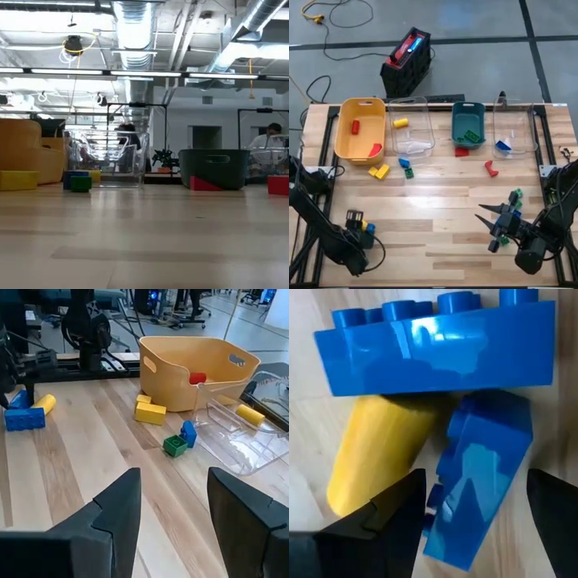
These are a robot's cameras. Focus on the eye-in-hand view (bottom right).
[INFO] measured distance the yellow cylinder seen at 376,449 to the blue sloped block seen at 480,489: 3.6 centimeters
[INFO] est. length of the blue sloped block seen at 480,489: 6.6 centimeters
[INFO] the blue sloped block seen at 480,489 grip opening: 2.3 centimeters
